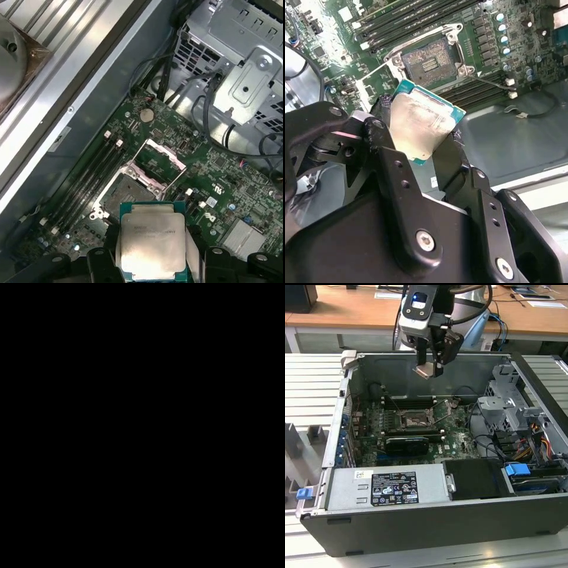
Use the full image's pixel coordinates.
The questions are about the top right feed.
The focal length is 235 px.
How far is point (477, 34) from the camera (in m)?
0.278
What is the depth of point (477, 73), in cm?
30.7
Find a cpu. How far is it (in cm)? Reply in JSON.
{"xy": [418, 121], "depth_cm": 14.4}
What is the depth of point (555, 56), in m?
0.287
